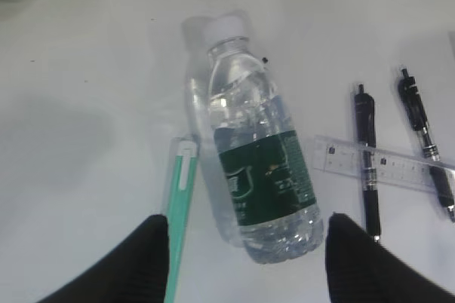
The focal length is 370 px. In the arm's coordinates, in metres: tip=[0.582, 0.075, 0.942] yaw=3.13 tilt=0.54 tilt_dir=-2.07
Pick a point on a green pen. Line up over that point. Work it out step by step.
Green pen: at (186, 154)
Spot straight below the gripper: (186, 212)
Error right in the image: about -0.001 m
Error up in the image: about 0.042 m
Image right, in the arm's axes = (cos(yaw), sin(yaw)) = (cos(3.13), sin(3.13)) = (-1.000, 0.012)
Image up, in the arm's axes = (-sin(yaw), cos(yaw)) = (-0.012, -1.000)
Move = error right * image right + error up * image up = -0.001 * (-1.000, 0.012) + 0.042 * (-0.012, -1.000) = (0.000, -0.042) m
Goal = tip + move = (0.582, 0.075) + (0.000, -0.042) = (0.582, 0.033) m
Length of the move = sqrt(0.000^2 + (-0.042)^2) = 0.042 m
Lined up before the move (within 0.02 m)? 0.042 >= 0.02, so no
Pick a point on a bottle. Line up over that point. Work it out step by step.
Bottle: at (281, 223)
Spot straight below the gripper: (186, 212)
Error right in the image: about 0.058 m
Error up in the image: about -0.005 m
Image right, in the arm's axes = (cos(yaw), sin(yaw)) = (cos(3.13), sin(3.13)) = (-1.000, 0.012)
Image up, in the arm's axes = (-sin(yaw), cos(yaw)) = (-0.012, -1.000)
Move = error right * image right + error up * image up = 0.058 * (-1.000, 0.012) + (-0.005) * (-0.012, -1.000) = (-0.058, 0.006) m
Goal = tip + move = (0.582, 0.075) + (-0.058, 0.006) = (0.524, 0.081) m
Length of the move = sqrt((-0.058)^2 + 0.006^2) = 0.058 m
Lined up before the move (within 0.02 m)? 0.058 >= 0.02, so no
